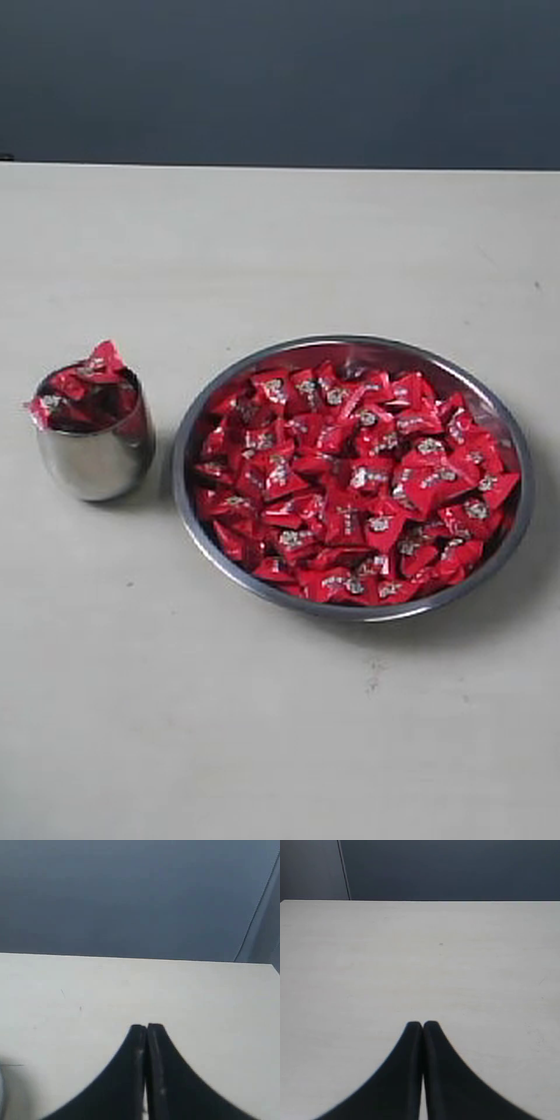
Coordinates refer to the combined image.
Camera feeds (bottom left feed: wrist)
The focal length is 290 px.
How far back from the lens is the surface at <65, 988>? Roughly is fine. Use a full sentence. The distance between the lens and the surface at <65, 988> is 23 in.
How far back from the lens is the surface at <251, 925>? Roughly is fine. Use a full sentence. The distance between the lens and the surface at <251, 925> is 39 in.
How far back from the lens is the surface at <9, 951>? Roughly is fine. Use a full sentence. The distance between the lens and the surface at <9, 951> is 37 in.
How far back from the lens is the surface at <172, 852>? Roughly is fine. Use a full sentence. The distance between the lens and the surface at <172, 852> is 32 in.
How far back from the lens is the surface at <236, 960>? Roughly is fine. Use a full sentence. The distance between the lens and the surface at <236, 960> is 42 in.
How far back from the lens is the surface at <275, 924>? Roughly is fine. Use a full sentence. The distance between the lens and the surface at <275, 924> is 40 in.
